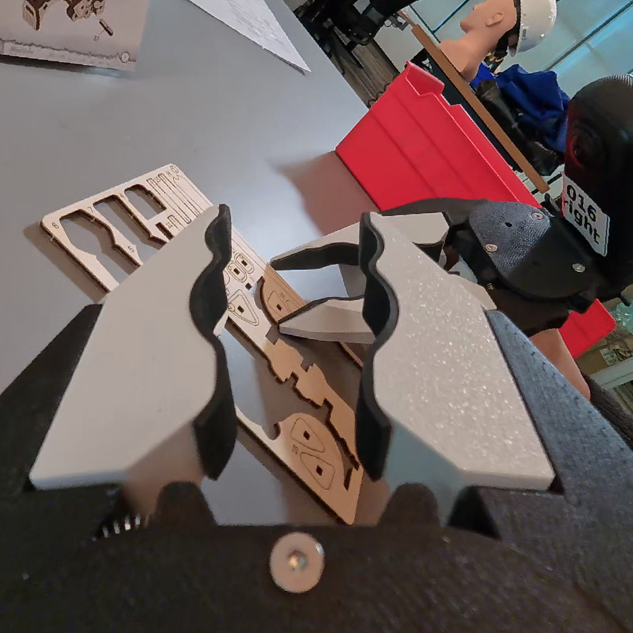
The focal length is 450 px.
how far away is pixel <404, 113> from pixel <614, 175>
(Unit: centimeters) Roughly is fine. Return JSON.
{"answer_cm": 23}
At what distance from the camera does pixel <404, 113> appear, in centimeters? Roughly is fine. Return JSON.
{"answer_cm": 38}
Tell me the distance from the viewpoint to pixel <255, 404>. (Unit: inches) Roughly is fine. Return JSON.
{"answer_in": 8}
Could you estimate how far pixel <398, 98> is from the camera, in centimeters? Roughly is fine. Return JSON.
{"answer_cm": 38}
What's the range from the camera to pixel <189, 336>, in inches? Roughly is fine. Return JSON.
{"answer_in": 3}
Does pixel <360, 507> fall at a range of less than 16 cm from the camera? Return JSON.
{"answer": false}
